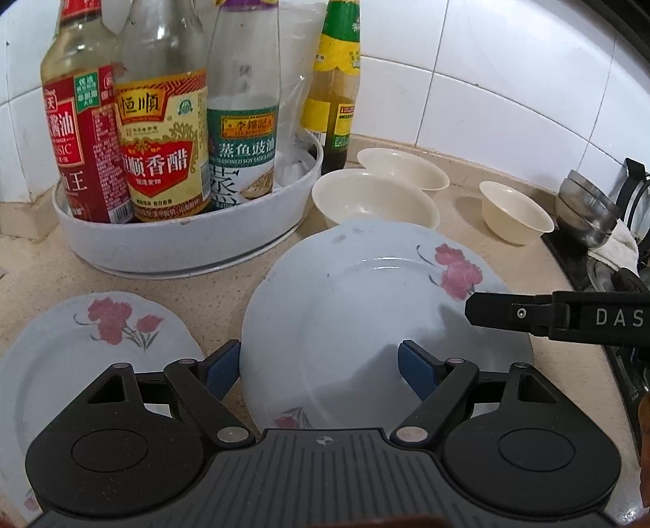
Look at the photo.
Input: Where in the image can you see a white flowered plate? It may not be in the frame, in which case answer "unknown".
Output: (366, 309)
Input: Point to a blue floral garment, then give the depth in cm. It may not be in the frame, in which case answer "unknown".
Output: unknown
